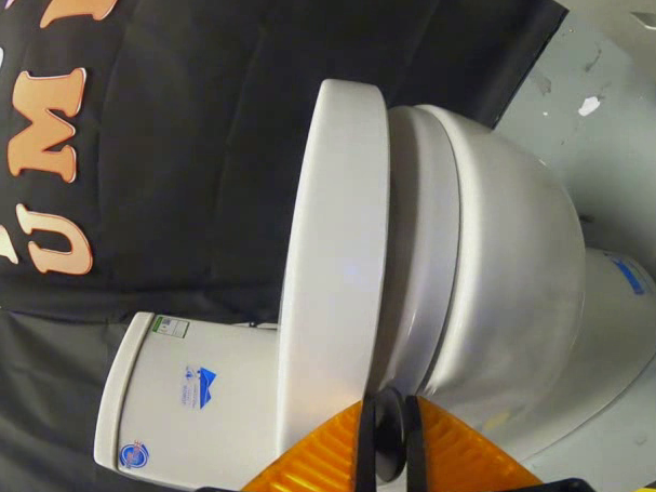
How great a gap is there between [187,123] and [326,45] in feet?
1.487

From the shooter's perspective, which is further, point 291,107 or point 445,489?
point 291,107

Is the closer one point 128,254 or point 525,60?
point 525,60

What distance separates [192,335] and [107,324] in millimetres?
1060

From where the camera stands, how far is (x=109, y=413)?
42.1 cm

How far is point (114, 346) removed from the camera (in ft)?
4.143

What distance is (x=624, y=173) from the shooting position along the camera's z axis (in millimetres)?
455

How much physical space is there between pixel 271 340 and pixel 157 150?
752 mm

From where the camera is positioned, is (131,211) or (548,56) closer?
(548,56)

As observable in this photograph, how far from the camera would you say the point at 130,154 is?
951mm

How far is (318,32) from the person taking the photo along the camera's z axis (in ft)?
2.489

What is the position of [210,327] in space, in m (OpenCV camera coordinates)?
(-0.228, 0.170, 0.631)

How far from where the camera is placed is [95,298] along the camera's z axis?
1355mm

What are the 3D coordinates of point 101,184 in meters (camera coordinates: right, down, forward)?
(-0.782, -0.245, 1.007)

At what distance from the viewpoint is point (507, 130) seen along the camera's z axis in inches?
33.28

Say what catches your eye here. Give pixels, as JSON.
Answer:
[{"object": "smooth white plastic toilet lid", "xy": [334, 260]}, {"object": "bowl", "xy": [508, 260]}]

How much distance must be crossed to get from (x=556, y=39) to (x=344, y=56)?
0.578m

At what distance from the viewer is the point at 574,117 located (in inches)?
23.14
